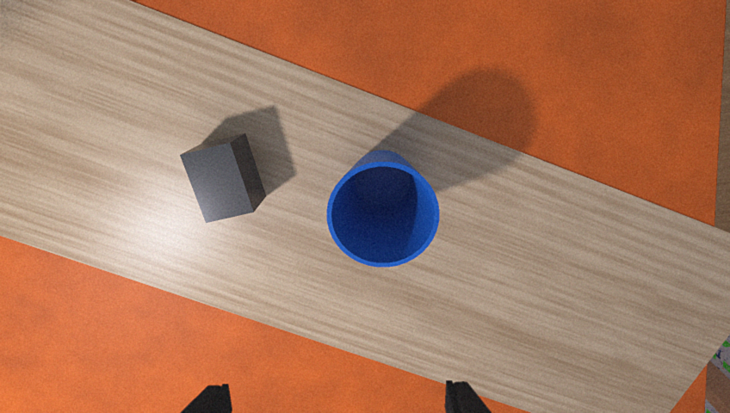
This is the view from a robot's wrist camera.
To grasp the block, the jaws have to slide left.
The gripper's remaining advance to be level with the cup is 22.3 cm.
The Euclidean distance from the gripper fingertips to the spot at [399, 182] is 23.2 cm.
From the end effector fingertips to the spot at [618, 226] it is 31.1 cm.
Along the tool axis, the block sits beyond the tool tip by 19.9 cm.
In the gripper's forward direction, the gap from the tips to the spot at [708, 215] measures 22.7 cm.
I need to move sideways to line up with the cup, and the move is 2.1 cm to the right.
